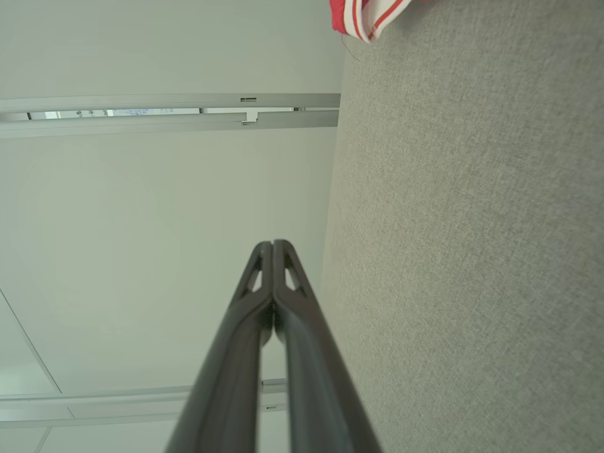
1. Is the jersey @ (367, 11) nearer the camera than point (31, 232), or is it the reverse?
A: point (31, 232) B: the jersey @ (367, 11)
B
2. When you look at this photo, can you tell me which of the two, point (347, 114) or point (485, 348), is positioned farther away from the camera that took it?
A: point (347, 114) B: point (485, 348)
A
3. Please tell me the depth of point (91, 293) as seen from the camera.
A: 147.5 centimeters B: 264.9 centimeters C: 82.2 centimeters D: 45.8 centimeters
C
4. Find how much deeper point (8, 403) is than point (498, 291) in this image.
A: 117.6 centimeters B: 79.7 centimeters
B
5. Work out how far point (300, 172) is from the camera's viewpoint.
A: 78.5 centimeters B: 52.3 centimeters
A
